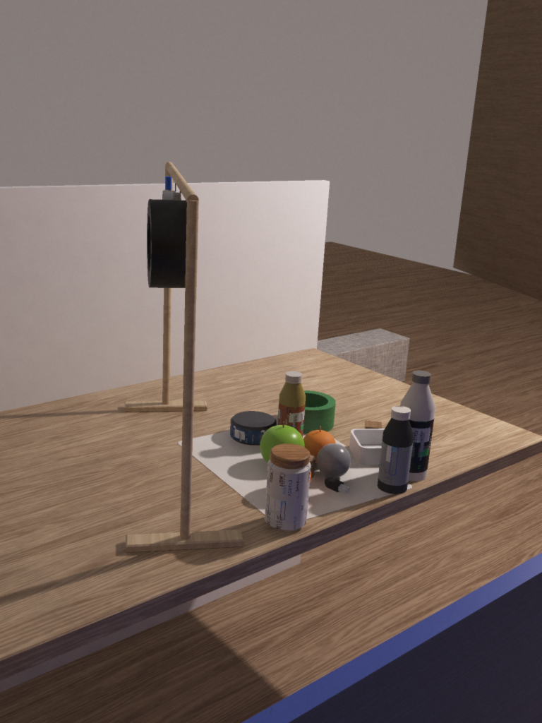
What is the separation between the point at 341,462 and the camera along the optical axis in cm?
125.5

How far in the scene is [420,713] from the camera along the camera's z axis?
0.681 meters

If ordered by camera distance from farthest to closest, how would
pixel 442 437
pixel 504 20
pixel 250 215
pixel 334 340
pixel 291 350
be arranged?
pixel 504 20 → pixel 334 340 → pixel 291 350 → pixel 250 215 → pixel 442 437

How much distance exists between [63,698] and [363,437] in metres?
0.871

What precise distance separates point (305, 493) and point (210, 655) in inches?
34.43

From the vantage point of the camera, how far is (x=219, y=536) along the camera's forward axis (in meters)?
1.069

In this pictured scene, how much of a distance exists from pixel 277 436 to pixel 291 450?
0.569 feet

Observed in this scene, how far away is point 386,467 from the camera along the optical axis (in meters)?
1.234

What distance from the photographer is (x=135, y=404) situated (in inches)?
59.52

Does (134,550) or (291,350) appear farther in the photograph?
(291,350)

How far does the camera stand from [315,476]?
4.221 feet

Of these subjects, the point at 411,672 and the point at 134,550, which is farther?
the point at 134,550

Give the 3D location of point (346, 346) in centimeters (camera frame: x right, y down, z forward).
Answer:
(33.5, -6.8, 345.3)

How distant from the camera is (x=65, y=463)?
50.48 inches

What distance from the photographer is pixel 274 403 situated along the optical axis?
1593mm

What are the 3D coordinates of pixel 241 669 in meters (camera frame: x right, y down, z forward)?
(-0.068, 0.699, 1.760)

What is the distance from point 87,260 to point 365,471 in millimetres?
670
